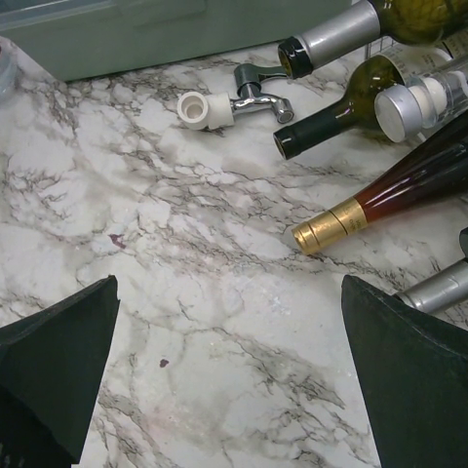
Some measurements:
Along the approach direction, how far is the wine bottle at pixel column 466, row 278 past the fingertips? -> 7.7 cm in the pointing direction.
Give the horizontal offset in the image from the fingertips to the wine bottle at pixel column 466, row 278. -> About 17.4 cm right, I think.
